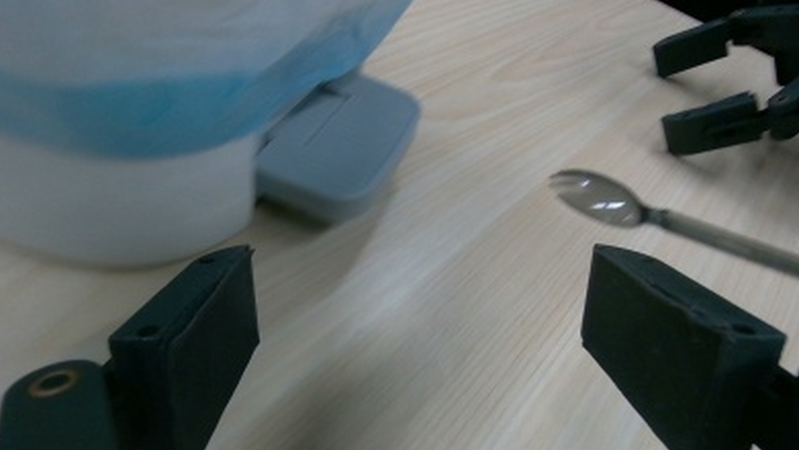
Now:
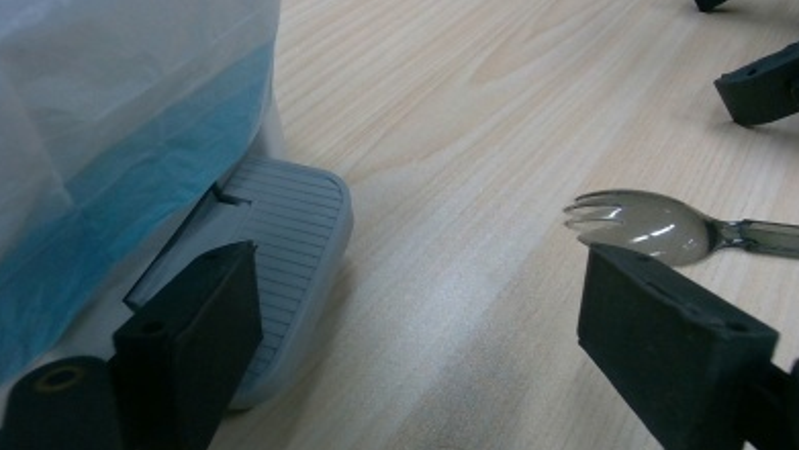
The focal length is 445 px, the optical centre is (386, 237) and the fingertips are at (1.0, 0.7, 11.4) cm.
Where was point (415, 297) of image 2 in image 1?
[439, 206]
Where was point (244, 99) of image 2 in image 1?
[391, 18]
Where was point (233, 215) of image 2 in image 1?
[333, 104]
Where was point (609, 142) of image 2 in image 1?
[586, 143]
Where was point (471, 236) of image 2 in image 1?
[484, 176]
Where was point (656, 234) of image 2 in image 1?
[609, 206]
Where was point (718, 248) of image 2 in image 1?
[645, 222]
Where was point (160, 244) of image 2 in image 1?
[291, 106]
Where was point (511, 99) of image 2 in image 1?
[521, 97]
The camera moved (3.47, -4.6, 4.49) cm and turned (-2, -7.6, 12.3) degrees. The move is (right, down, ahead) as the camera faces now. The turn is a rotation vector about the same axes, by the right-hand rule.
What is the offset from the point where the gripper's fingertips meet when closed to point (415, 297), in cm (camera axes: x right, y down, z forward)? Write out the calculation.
In image 1: (439, 206)
Lens distortion: small
Corrected for the turn = (439, 206) rotated by (2, 7.6, -12.3) degrees = (490, 172)
Shift in y = 172 − 297 = -125 px
Pixels from centre = 172 − 237 = -65 px
Depth = (focal length × move down − pixels from centre × move ahead) / shift = (445 × (-4.6) − (-65) × 4.49) / (-125) = (-2047 − (-291.85)) / (-125) = -1755.15 / (-125) = 14.0 cm
Right of the camera = (x − centre x) × depth / focal length = (415 − 386) × 14.0 / 445 = 0.9 cm
Down from the camera = (y − centre y) × depth / focal length = (297 − 237) × 14.0 / 445 = 1.9 cm
Offset = (right, down, depth) − fingertips = (0.9, 1.9, 14.0) − (1.0, 0.7, 11.4) = (-0.1, 1.2, 2.6) cm
If I closed now, would that point be between the fingertips? no
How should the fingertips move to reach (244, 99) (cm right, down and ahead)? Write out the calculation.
In image 1: (391, 18)
Lens distortion: small
Corrected for the turn = (391, 18) rotated by (2, 7.6, -12.3) degrees = (401, -5)
Shift in x = 401 − 244 = 157 px
Pixels from centre = 401 − 386 = 15 px
Depth = (focal length × move right − pixels from centre × move ahead) / shift = (445 × 3.47 − 15 × 4.49) / 157 = (1544.15 − 67.35) / 157 = 1476.8 / 157 = 9.4 cm
Right of the camera = (x − centre x) × depth / focal length = (244 − 386) × 9.4 / 445 = -3.0 cm
Down from the camera = (y − centre y) × depth / focal length = (99 − 237) × 9.4 / 445 = -2.9 cm
Offset = (right, down, depth) − fingertips = (-3.0, -2.9, 9.4) − (1.0, 0.7, 11.4) = (-4.0, -3.6, -2.0) cm
If I closed now, would that point be between the fingertips? no
